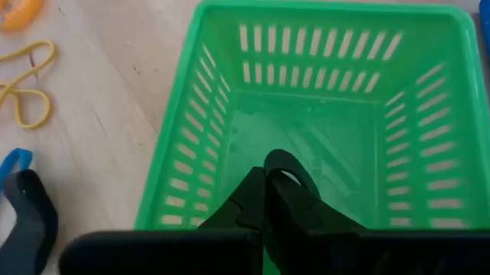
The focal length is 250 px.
the green basket located at (191, 137) gripper-relative location: 3 cm to the left; 2 cm up; 1 cm forward
